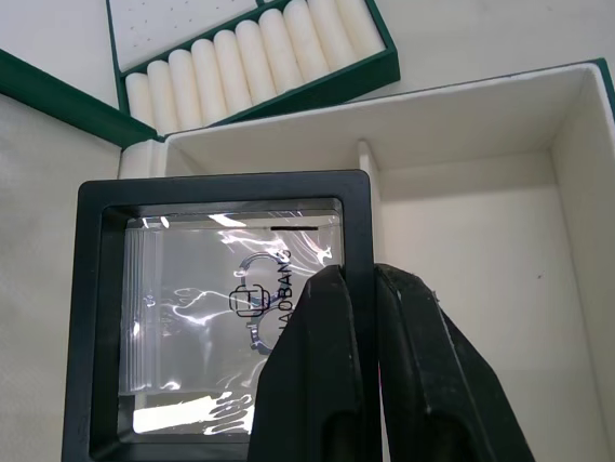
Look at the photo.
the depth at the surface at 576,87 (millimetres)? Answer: Around 141 millimetres.
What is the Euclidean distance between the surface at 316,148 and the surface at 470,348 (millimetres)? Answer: The distance is about 130 millimetres.
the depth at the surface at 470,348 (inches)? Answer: About 2.7 inches from the camera.
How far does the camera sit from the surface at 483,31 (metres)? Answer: Its depth is about 0.215 metres.
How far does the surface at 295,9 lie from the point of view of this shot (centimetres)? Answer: The surface at 295,9 sits about 23.6 centimetres away.
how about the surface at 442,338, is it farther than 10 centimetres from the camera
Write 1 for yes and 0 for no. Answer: 0
